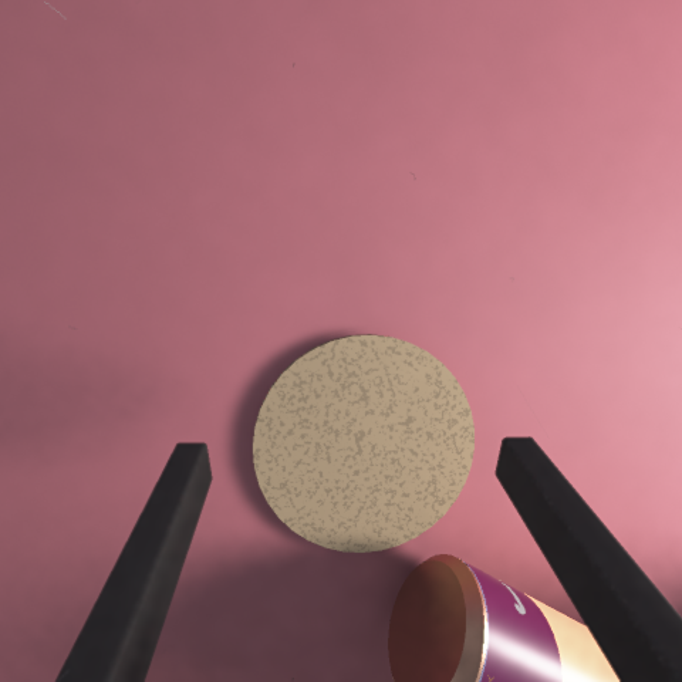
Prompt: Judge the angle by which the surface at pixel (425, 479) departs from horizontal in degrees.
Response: approximately 0 degrees

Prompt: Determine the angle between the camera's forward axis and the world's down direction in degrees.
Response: approximately 11 degrees

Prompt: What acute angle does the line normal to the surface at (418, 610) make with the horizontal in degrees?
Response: approximately 0 degrees

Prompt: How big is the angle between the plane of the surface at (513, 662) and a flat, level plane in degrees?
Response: approximately 34 degrees

